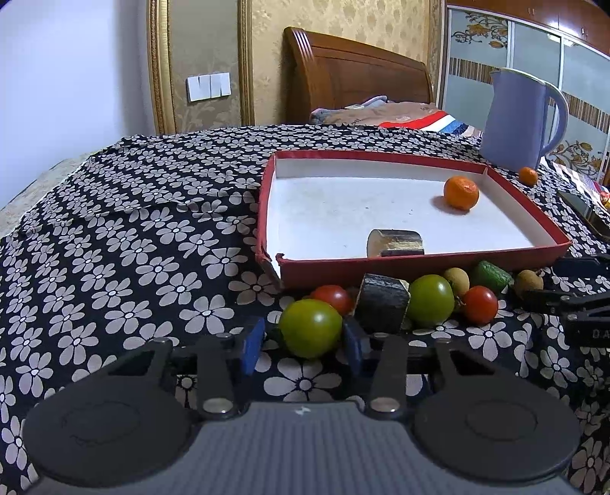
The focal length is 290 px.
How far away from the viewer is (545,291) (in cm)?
16.3

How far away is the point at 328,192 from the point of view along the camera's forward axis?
0.316m

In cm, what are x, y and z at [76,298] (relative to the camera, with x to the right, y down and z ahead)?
(-18.8, 3.8, 18.2)

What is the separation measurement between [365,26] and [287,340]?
77.05 inches

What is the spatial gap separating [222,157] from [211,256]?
0.266 m

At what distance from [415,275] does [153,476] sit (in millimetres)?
194

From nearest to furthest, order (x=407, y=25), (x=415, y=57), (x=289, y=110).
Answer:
(x=289, y=110), (x=407, y=25), (x=415, y=57)

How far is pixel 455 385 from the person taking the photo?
62 millimetres

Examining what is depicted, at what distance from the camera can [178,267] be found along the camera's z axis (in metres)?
0.218

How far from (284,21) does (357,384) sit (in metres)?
1.386

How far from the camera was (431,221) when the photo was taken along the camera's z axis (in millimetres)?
277

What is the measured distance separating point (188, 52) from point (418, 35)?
2228 millimetres

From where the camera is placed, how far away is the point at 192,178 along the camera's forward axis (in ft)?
1.197

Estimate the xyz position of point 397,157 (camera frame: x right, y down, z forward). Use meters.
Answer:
(0.124, -0.124, 0.338)

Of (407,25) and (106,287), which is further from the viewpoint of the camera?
(407,25)

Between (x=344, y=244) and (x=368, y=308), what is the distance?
0.091m

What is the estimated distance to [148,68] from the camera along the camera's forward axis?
656mm

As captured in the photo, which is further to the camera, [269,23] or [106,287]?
[269,23]

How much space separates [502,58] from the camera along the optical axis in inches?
82.21

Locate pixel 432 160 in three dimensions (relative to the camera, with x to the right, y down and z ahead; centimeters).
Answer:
(17.6, -12.7, 34.2)

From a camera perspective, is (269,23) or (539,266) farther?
(269,23)

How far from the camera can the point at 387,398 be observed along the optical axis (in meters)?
0.062

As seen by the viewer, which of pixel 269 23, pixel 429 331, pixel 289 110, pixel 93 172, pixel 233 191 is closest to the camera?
pixel 429 331
